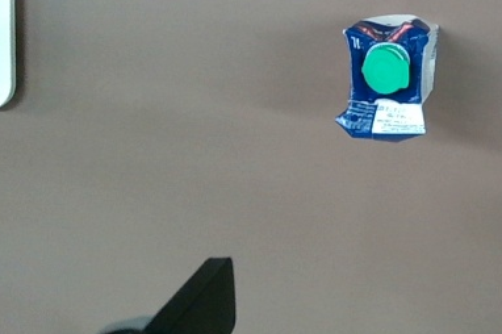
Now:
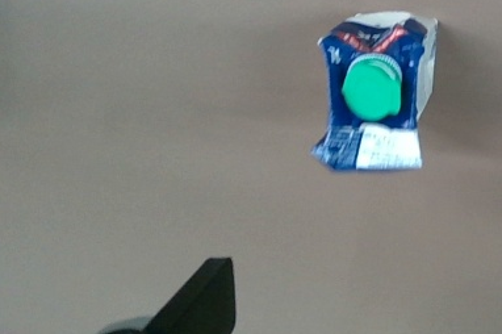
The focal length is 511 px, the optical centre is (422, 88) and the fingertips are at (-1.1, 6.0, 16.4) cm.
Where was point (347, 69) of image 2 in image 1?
[366, 53]
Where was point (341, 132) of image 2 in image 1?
[360, 103]
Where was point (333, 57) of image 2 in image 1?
[354, 43]
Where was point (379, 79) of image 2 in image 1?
[392, 60]
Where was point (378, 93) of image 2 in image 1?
[391, 72]
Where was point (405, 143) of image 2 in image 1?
[412, 115]
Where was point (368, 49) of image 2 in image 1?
[382, 40]
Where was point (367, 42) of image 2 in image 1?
[380, 36]
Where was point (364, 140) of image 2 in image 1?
[378, 111]
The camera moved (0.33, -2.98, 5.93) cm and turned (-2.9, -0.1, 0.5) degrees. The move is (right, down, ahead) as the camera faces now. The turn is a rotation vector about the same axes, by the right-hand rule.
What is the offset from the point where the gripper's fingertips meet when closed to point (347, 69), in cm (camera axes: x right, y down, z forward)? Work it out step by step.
Match in image 1: (366, 53)
Lens distortion: small
Without the rotation = (366, 53) rotated by (2.9, 0.1, -0.5) degrees = (366, 27)
Parallax in y = 27 - 69 = -42 px
Pixels from centre = 27 - 88 = -61 px
Depth = (focal length * move down - pixels from centre * move ahead) / parallax = (511 * (-2.98) - (-61) * 5.93) / (-42) = (-1522.78 - (-361.73)) / (-42) = -1161.05 / (-42) = 27.6 cm
Right of the camera = (x - centre x) * depth / focal length = (347 - 422) * 27.6 / 511 = -4.1 cm
Down from the camera = (y - centre y) * depth / focal length = (69 - 88) * 27.6 / 511 = -1.0 cm
From the fingertips = (right, down, depth) - fingertips = (-4.1, -1.0, 27.6) - (-1.1, 6.0, 16.4) = (-3.0, -7.0, 11.2) cm
Between the fingers? no
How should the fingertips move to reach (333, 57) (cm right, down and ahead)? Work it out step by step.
Match in image 1: (354, 43)
Lens distortion: small
Without the rotation = (354, 43) rotated by (2.9, 0.1, -0.5) degrees = (354, 17)
Parallax in y = 17 - 57 = -40 px
Pixels from centre = 17 - 88 = -71 px
Depth = (focal length * move down - pixels from centre * move ahead) / parallax = (511 * (-2.98) - (-71) * 5.93) / (-40) = (-1522.78 - (-421.03)) / (-40) = -1101.75 / (-40) = 27.5 cm
Right of the camera = (x - centre x) * depth / focal length = (333 - 422) * 27.5 / 511 = -4.8 cm
Down from the camera = (y - centre y) * depth / focal length = (57 - 88) * 27.5 / 511 = -1.7 cm
From the fingertips = (right, down, depth) - fingertips = (-4.8, -1.7, 27.5) - (-1.1, 6.0, 16.4) = (-3.7, -7.7, 11.1) cm
Between the fingers? no
